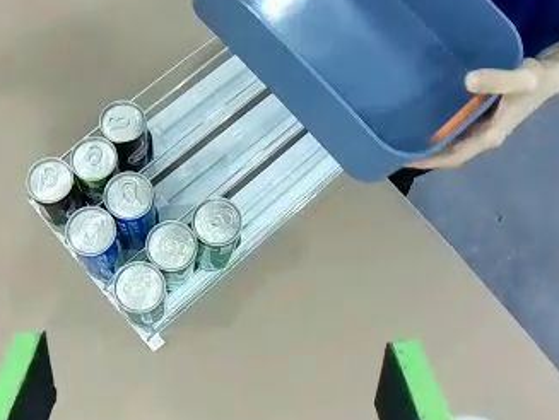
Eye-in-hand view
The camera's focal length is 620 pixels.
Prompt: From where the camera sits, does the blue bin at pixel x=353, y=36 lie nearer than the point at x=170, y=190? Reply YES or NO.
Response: YES

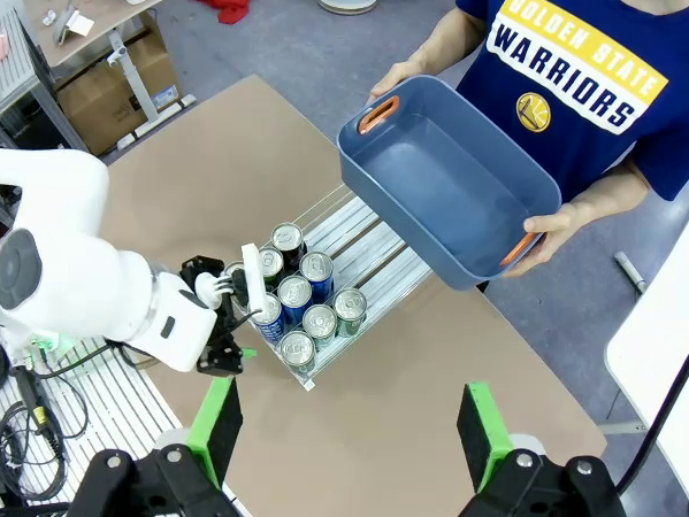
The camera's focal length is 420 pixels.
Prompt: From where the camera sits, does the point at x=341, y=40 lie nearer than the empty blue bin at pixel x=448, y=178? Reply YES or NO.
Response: NO

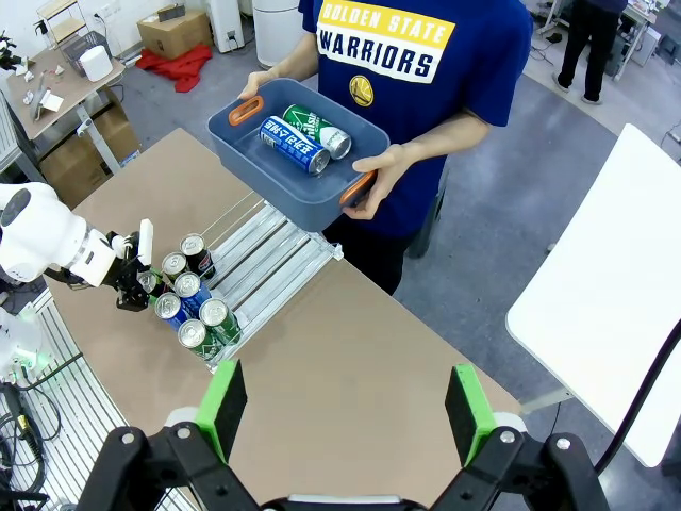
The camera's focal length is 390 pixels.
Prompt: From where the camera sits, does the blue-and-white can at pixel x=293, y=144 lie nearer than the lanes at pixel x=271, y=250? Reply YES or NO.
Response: YES

